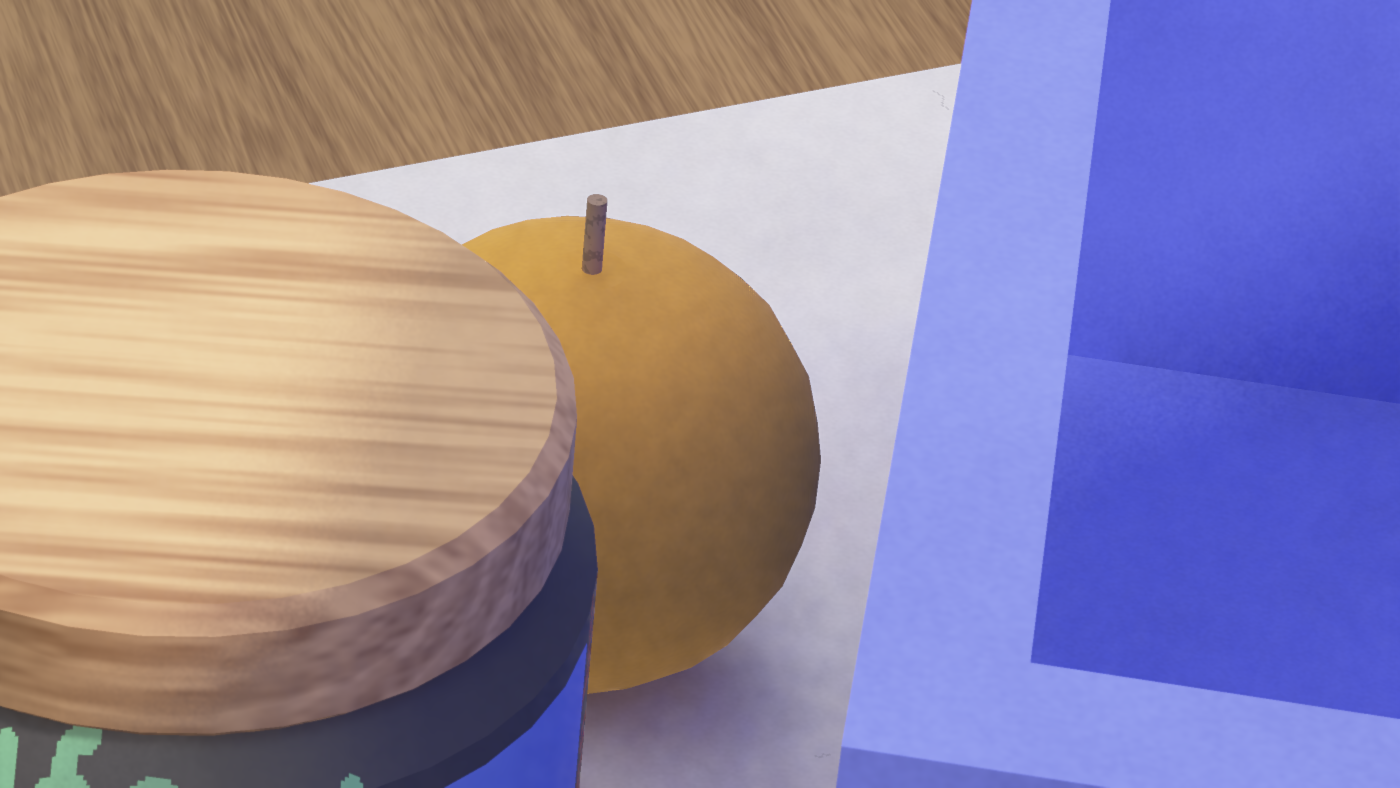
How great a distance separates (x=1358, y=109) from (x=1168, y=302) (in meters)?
0.041

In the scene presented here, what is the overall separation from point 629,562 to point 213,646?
5.53 inches

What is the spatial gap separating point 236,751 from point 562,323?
13.9 centimetres

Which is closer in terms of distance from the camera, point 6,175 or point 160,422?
point 160,422

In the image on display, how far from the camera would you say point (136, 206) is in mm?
406

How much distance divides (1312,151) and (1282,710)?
307mm

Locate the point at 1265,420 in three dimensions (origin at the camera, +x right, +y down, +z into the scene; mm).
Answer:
(80, 4, 583)

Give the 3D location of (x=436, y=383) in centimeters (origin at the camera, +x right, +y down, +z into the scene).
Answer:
(-2.5, -0.1, 38.7)

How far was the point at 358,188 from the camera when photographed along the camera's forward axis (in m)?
0.617

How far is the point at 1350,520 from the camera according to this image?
56.5 cm

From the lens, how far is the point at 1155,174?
573 millimetres

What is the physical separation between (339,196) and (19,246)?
0.107ft

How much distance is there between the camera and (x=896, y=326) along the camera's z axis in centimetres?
59.9

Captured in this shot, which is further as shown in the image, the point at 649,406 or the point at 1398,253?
the point at 1398,253

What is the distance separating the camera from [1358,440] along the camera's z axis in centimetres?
58.1

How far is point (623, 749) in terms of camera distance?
1.703ft

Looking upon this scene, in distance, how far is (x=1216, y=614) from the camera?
0.546m

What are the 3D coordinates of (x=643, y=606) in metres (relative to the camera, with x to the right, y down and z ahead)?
(-0.007, 0.026, 0.498)

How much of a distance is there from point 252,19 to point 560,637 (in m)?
2.096

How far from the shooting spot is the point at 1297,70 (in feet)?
1.837

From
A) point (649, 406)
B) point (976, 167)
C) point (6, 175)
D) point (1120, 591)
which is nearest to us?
point (976, 167)

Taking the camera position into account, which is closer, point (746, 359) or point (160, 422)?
point (160, 422)

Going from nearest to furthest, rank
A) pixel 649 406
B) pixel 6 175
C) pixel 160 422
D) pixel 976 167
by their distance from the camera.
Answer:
1. pixel 976 167
2. pixel 160 422
3. pixel 649 406
4. pixel 6 175
